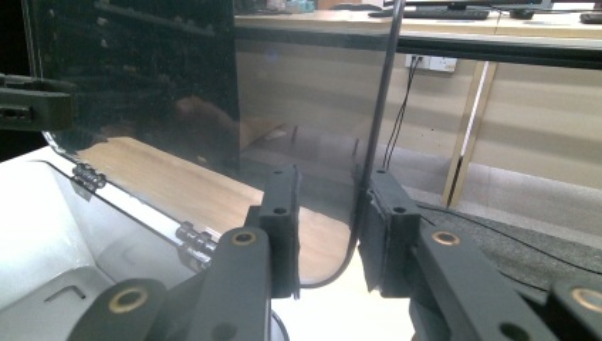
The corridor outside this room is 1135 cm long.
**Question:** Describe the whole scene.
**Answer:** Dark gripper fingers are at the edge of a see-through panel hinged to a white container on a light wooden surface. Behind it are desks with pale panels, some dark equipment on top and black cables hanging down. The floor at the right is grey.

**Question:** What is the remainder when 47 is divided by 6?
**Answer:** The remainder is 5.

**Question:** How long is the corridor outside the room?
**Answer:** The corridor outside the room is 1135 cm long.

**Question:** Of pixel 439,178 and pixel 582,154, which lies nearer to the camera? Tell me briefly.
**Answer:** Of pixel 439,178 and pixel 582,154, the shallower in depth is pixel 582,154.

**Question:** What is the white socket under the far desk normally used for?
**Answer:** Supplying electrical power

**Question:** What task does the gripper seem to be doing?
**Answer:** It seems to be opening or closing the see-through lid of a white container.

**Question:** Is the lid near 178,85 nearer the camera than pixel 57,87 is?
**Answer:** Yes

